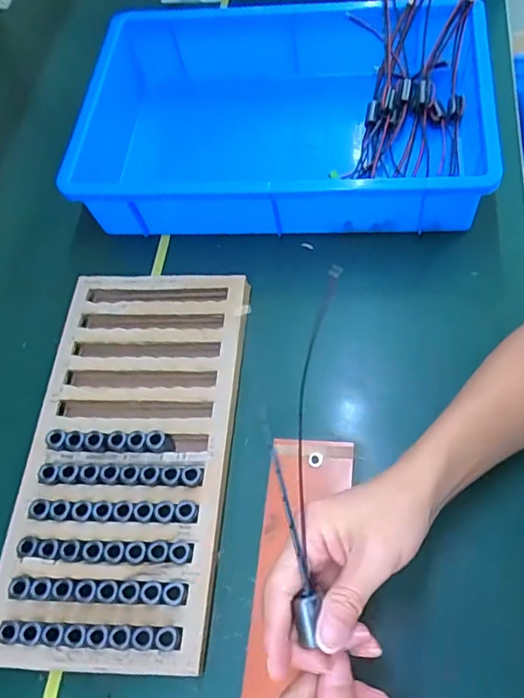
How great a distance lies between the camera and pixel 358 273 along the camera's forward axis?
1.789 ft

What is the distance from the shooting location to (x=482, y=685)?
0.353 meters

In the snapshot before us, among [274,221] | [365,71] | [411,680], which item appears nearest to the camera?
[411,680]

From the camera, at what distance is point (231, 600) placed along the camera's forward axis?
402 mm

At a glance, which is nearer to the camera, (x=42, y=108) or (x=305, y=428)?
(x=305, y=428)

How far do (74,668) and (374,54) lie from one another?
2.293ft

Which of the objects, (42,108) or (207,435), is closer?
(207,435)

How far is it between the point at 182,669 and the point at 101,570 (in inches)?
3.91

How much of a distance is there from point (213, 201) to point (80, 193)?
0.421 feet

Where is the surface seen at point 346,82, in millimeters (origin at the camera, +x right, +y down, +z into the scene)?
(114, -321, 688)

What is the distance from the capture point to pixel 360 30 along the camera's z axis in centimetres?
63.1

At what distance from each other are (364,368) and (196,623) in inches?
10.40

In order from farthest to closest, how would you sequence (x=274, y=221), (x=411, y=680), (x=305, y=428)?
(x=274, y=221)
(x=305, y=428)
(x=411, y=680)

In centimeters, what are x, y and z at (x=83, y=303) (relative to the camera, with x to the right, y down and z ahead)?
(-17.0, -3.6, 54.8)

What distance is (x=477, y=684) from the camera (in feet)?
1.165

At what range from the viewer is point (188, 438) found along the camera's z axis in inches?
18.51

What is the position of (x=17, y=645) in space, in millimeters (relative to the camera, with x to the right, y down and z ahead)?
(-182, 231, 394)

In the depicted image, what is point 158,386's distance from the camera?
501 mm

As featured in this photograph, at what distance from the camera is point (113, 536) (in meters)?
0.425

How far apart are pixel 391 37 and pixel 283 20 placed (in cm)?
12.4

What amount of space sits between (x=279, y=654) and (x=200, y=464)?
0.663 feet

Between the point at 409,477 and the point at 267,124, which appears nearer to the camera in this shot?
the point at 409,477

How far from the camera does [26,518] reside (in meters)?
0.445
